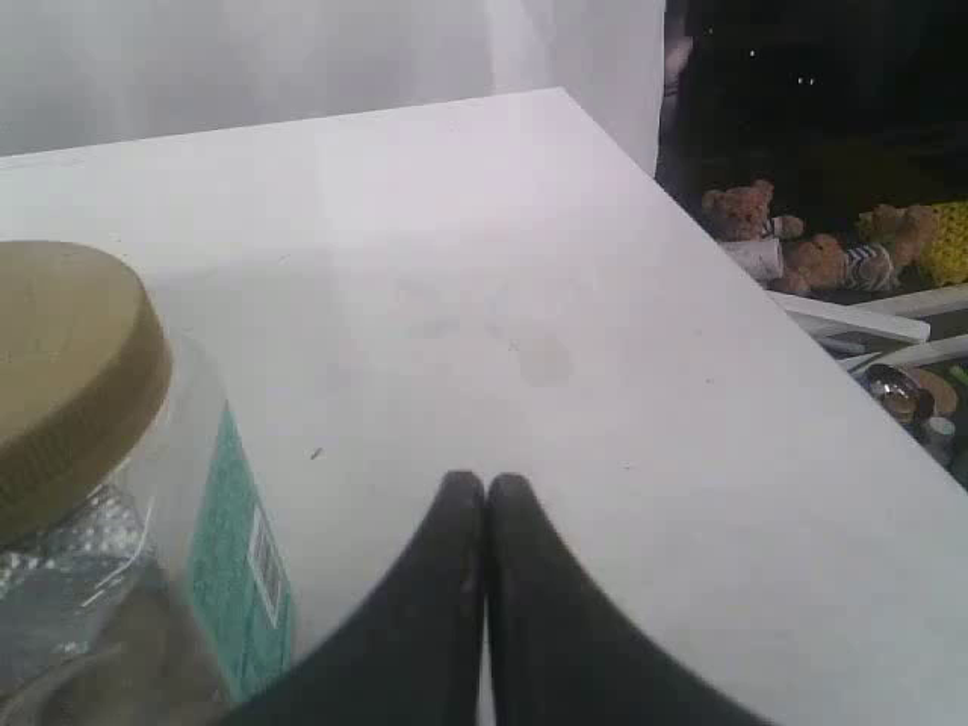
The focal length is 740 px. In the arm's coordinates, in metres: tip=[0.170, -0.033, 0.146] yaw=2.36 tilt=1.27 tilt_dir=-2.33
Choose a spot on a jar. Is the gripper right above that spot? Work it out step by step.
Jar: pixel (91, 499)
Where the gripper would land: below the picture
Gap right in the picture ≈ -0.083 m
Gap up in the picture ≈ 0.028 m
Picture right, in the arm's axes = (cos(yaw), sin(yaw)) = (cos(2.36), sin(2.36)) = (-0.710, 0.704)
Picture up, in the arm's axes = (-sin(yaw), cos(yaw)) = (-0.704, -0.710)
Move = gap right × picture right + gap up × picture up = -0.083 × (-0.710, 0.704) + 0.028 × (-0.704, -0.710) = (0.039, -0.078) m
Goal = tip + move = (0.170, -0.033) + (0.039, -0.078) = (0.209, -0.111) m
Distance to move = √(0.039² + (-0.078)²) = 0.087 m
Lined up (within 0.02 m)? 0.087 ≥ 0.02, so no
